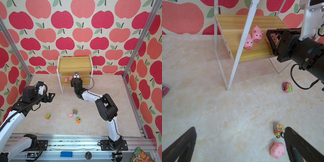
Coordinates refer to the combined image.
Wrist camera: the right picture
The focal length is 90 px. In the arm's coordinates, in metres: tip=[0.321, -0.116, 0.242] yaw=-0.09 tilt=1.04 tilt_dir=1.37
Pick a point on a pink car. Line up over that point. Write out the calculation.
Pink car: at (287, 87)
Spot straight below the gripper: (225, 137)
Gap right in the image ≈ 0.257 m
Gap up in the image ≈ 0.178 m
Image right, in the arm's axes = (cos(yaw), sin(yaw)) = (cos(-0.09), sin(-0.09)) = (0.996, -0.090)
Image up, in the arm's axes = (-sin(yaw), cos(yaw)) = (0.090, 0.996)
Move = gap right * image right + gap up * image up = 0.257 * (0.996, -0.090) + 0.178 * (0.090, 0.996) = (0.272, 0.154) m
New position = tip + move = (0.321, -0.116) + (0.272, 0.154) = (0.593, 0.038) m
Distance to move = sqrt(0.272^2 + 0.154^2) = 0.313 m
Lined up before moving (within 0.02 m)? 0.313 >= 0.02, so no
